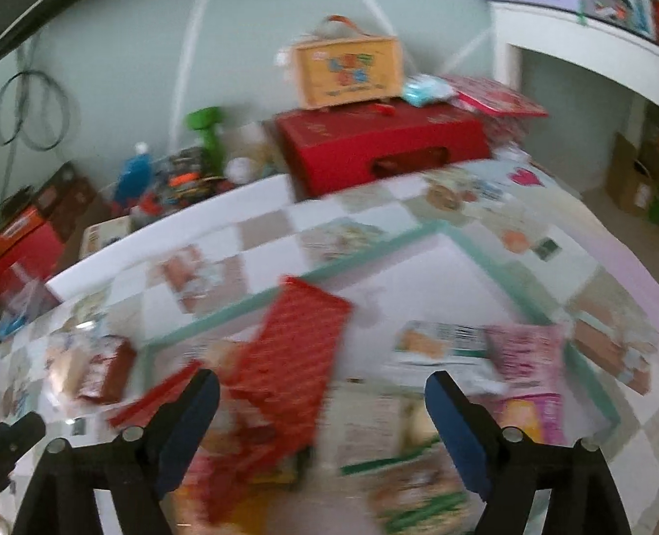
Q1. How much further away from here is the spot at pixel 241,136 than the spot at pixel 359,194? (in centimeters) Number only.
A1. 22.2

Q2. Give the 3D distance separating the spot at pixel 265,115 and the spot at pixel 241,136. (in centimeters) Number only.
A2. 6.7

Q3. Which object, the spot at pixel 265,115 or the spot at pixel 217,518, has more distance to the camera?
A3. spot at pixel 265,115

